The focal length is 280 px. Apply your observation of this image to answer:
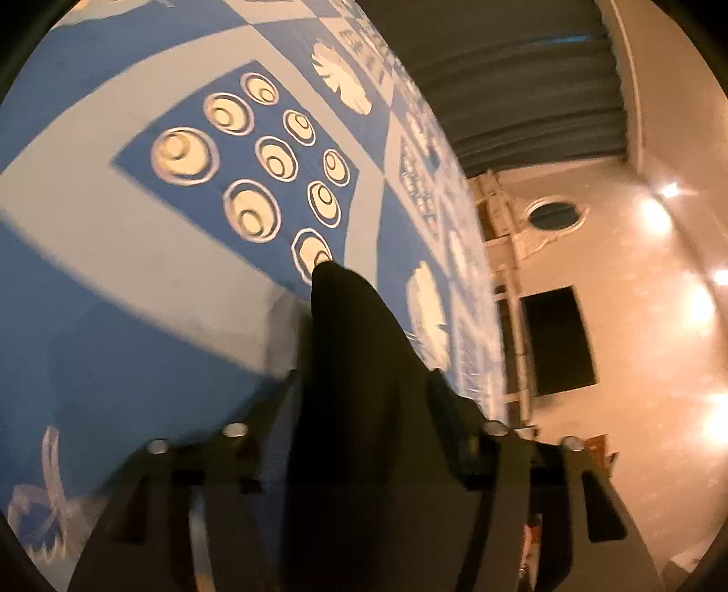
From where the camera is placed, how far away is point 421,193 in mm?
420

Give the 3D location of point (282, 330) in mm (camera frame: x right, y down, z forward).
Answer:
(-39, 12, 127)

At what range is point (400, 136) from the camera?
411 millimetres

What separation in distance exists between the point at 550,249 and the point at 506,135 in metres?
1.32

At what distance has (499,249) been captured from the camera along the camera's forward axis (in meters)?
2.25

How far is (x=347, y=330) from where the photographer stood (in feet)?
0.39

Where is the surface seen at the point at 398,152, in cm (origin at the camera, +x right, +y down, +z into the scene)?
(5.1, -22.9, 37.6)

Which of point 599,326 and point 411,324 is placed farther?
point 599,326

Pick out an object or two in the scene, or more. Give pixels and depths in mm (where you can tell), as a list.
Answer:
- dark panel (560,342): 1689 mm
- black pants (360,387): 102 mm
- round window (553,214)

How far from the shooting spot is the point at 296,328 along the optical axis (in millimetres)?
135

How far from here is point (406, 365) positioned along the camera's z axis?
11.8 cm

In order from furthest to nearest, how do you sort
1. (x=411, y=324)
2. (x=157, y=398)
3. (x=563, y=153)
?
(x=563, y=153)
(x=411, y=324)
(x=157, y=398)

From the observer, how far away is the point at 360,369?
0.354 feet

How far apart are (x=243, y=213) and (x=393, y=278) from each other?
156 mm

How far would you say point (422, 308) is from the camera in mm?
297

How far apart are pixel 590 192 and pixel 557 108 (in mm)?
1024

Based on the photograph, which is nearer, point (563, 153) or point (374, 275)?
point (374, 275)

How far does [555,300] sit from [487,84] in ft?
6.97
